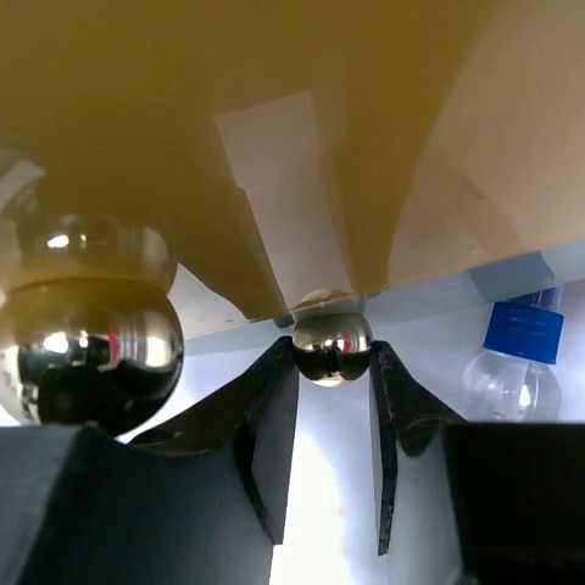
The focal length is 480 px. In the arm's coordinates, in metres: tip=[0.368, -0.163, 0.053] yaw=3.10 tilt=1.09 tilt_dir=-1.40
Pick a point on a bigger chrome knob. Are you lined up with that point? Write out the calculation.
Bigger chrome knob: pixel (81, 354)
Going straight down, the gripper lands at: (334, 350)
Offset right in the image ≈ -0.005 m
Offset up in the image ≈ -0.005 m
Image right, in the arm's axes = (cos(yaw), sin(yaw)) = (cos(3.10), sin(3.10)) = (-0.999, 0.042)
Image up, in the arm's axes = (-sin(yaw), cos(yaw)) = (-0.042, -0.999)
Move = offset right * image right + offset up * image up = -0.005 * (-0.999, 0.042) + (-0.005) * (-0.042, -0.999) = (0.005, 0.005) m
New position = tip + move = (0.368, -0.163) + (0.005, 0.005) = (0.373, -0.158) m
Distance to move = sqrt(0.005^2 + 0.005^2) = 0.007 m
Lined up (within 0.02 m)? 0.007 < 0.02, so yes
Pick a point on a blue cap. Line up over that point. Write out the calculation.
Blue cap: pixel (524, 332)
Going straight down, the gripper lands at: (334, 350)
Offset right in the image ≈ 0.056 m
Offset up in the image ≈ 0.005 m
Image right, in the arm's axes = (cos(yaw), sin(yaw)) = (cos(3.10), sin(3.10)) = (-0.999, 0.042)
Image up, in the arm's axes = (-sin(yaw), cos(yaw)) = (-0.042, -0.999)
Move = offset right * image right + offset up * image up = 0.056 * (-0.999, 0.042) + 0.005 * (-0.042, -0.999) = (-0.056, -0.003) m
New position = tip + move = (0.368, -0.163) + (-0.056, -0.003) = (0.312, -0.166) m
Distance to move = sqrt((-0.056)^2 + (-0.003)^2) = 0.056 m
Lined up before moving (within 0.02 m)? 0.056 >= 0.02, so no
